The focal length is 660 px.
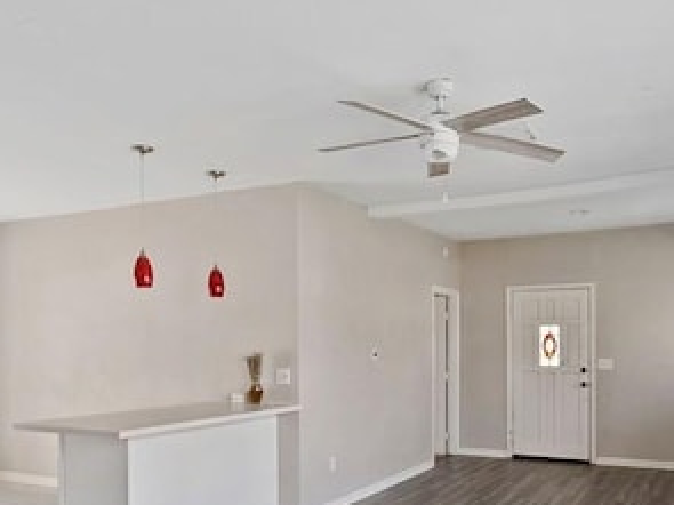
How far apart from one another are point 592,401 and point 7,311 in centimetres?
642

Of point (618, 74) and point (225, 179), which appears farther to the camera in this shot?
point (225, 179)

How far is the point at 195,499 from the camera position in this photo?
171 inches

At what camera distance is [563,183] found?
5354 mm

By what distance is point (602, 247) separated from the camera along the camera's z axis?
729cm

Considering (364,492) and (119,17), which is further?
(364,492)

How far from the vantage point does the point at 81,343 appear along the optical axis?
6.59m

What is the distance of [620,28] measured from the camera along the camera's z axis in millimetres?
2848

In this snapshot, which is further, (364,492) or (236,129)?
(364,492)

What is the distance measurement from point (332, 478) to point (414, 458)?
1607 mm

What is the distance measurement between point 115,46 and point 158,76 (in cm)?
33

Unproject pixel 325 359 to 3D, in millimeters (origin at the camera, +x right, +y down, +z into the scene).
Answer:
(-81, 910, 5454)

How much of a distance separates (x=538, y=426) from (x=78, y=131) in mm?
5740

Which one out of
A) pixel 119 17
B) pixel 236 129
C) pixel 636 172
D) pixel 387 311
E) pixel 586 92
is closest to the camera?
pixel 119 17

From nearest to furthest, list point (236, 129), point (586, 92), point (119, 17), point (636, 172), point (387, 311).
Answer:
point (119, 17) < point (586, 92) < point (236, 129) < point (636, 172) < point (387, 311)

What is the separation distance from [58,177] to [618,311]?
5664mm

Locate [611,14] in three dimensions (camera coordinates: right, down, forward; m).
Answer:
(1.12, -0.95, 2.74)

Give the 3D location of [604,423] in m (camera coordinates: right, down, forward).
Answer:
(3.01, 1.93, 7.04)

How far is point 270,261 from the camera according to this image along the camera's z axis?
540 centimetres

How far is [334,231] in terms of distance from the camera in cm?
576

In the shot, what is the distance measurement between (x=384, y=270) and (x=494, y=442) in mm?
2821

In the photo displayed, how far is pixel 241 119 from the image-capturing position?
405cm

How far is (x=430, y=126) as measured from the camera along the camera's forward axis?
321 cm
